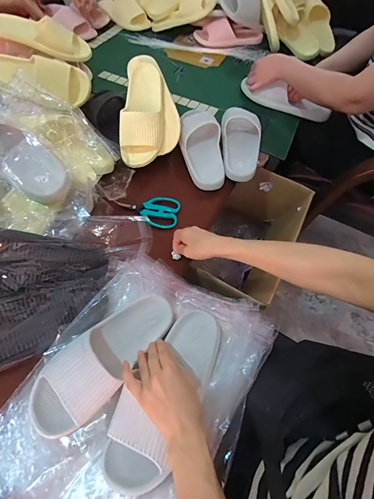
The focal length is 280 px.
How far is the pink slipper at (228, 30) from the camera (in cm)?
102.4
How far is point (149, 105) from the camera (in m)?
0.659
